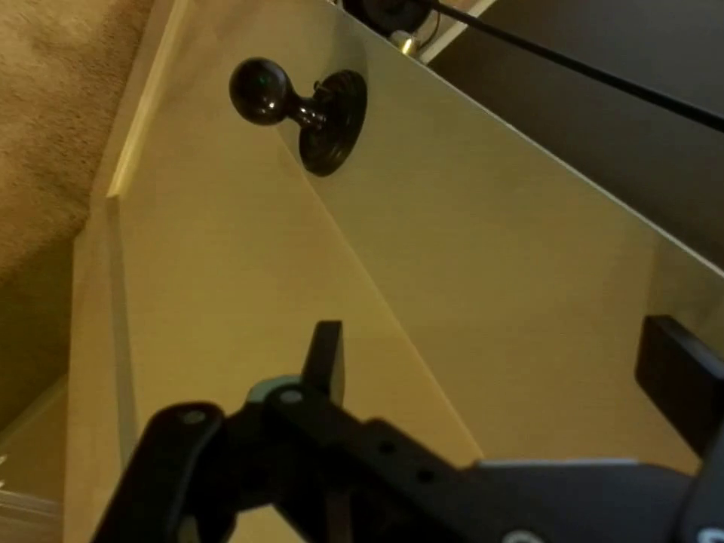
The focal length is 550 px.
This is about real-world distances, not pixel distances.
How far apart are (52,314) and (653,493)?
1581mm

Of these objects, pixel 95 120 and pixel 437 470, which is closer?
pixel 437 470

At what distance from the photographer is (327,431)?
0.327 ft

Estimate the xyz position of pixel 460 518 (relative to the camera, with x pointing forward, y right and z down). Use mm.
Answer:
(73, 13, 33)

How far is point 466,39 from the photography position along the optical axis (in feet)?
4.179

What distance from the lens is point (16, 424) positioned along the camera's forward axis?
1.587m

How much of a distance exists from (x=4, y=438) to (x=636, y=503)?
1.876 meters

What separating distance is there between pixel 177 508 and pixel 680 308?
0.147 m

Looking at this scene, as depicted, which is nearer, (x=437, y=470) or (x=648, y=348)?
(x=437, y=470)

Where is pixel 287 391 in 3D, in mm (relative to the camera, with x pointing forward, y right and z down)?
(117, -16, 25)

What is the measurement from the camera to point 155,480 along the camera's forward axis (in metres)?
0.092

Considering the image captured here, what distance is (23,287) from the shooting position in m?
1.366

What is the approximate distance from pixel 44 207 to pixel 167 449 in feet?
4.445

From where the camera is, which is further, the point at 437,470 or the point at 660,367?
the point at 660,367

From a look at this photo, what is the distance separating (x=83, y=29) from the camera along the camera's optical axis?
1.090m

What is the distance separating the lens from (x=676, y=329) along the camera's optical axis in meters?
0.142

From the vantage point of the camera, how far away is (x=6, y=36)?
3.473ft

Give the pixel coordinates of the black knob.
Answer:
(262,90)
